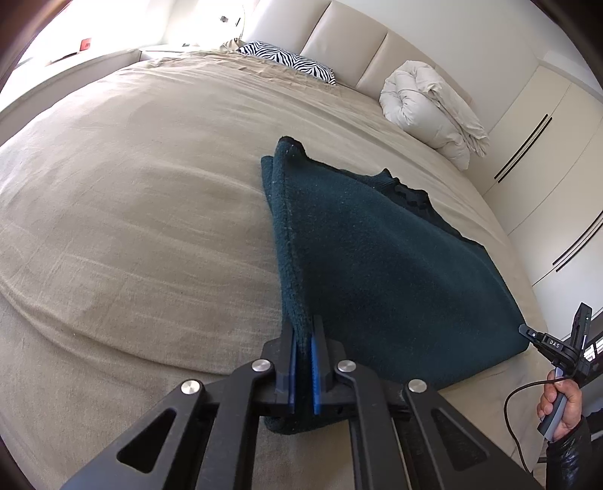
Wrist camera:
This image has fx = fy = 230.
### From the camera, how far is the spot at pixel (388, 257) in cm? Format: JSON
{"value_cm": 18.8}

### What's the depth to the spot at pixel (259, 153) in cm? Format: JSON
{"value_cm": 22.8}

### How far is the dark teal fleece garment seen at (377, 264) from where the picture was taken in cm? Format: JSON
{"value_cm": 17.8}

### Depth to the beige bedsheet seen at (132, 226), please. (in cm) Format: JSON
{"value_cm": 11.5}

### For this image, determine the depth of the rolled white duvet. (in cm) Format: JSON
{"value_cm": 87.3}

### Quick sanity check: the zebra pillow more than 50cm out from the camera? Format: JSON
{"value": true}

